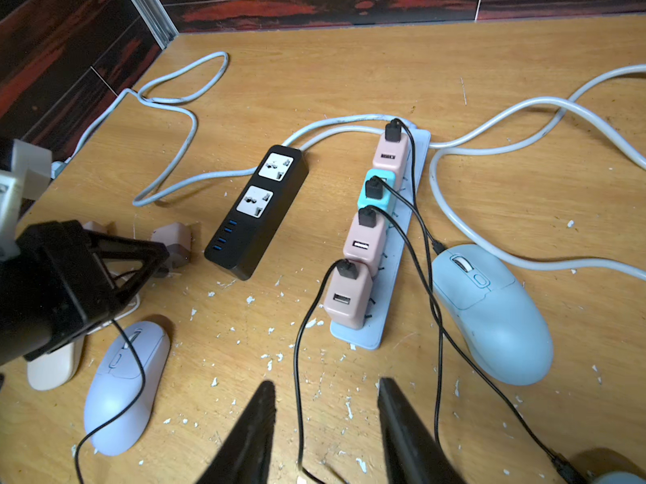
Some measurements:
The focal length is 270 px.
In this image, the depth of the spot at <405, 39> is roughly 43cm.
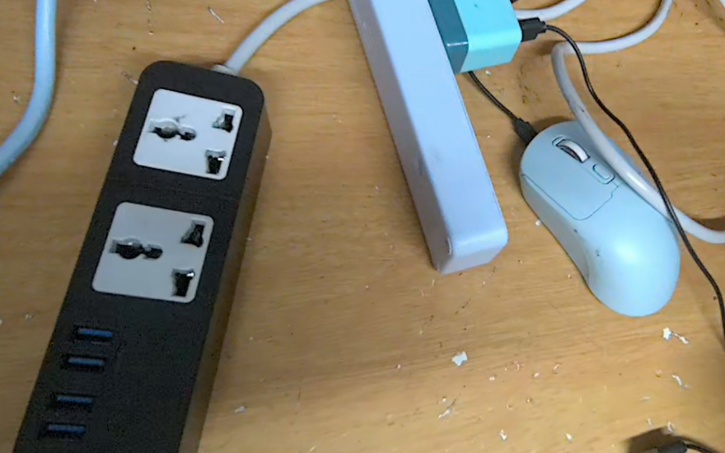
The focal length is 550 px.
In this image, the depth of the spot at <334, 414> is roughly 25cm.
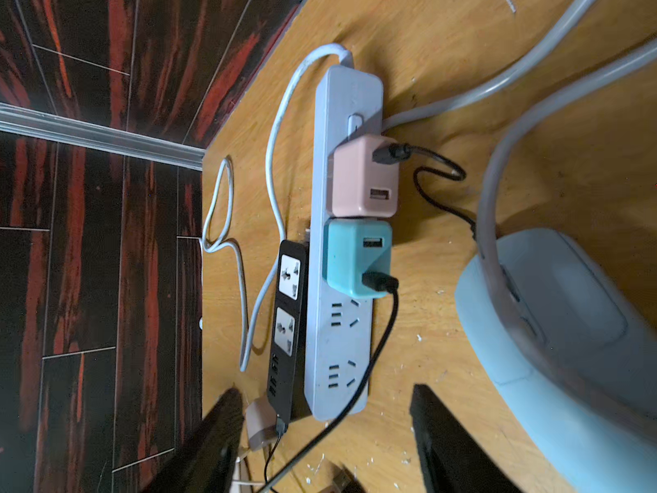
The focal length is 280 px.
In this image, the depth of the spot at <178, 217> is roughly 68cm.
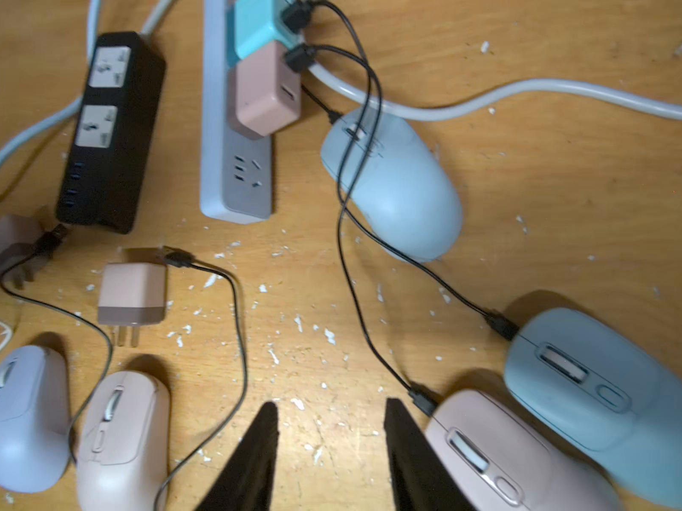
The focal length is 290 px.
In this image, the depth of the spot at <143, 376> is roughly 20cm.
